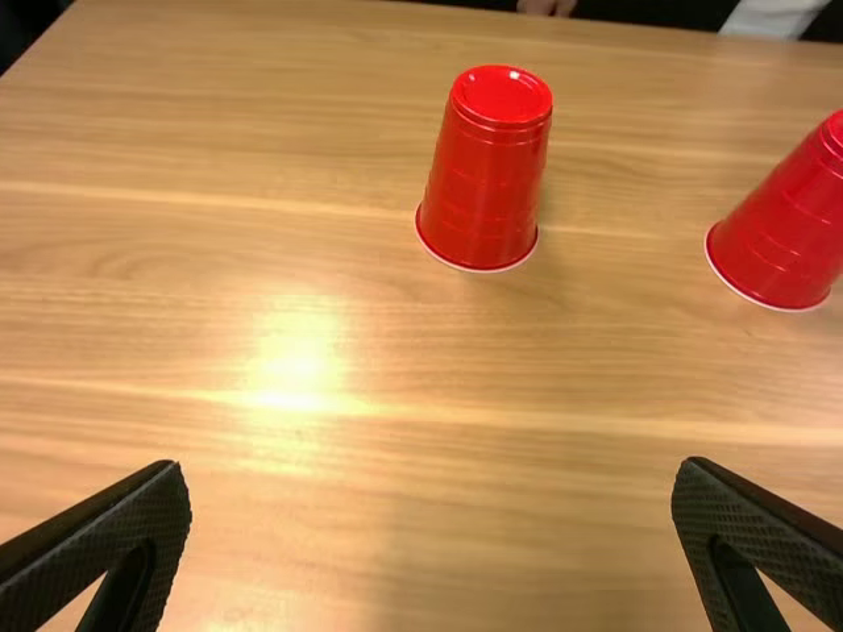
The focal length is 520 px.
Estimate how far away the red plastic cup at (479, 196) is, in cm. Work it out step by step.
Physical size ~ 13.4 cm
Opposite edges: (471, 270), (495, 66)
Size in the image = sqrt((495 - 471)**2 + (270 - 66)**2) = 205 px
Depth = focal length * physical size / size in the image = 520 * 13.4 / 205 = 34.0 cm
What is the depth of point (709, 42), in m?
0.599
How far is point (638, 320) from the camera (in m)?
0.359
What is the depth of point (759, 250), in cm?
35.8
